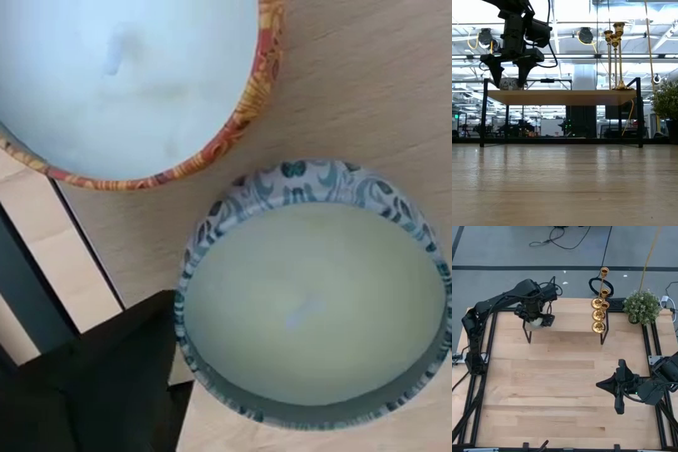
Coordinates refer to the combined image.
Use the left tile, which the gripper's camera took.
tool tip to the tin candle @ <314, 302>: 1.2 cm.
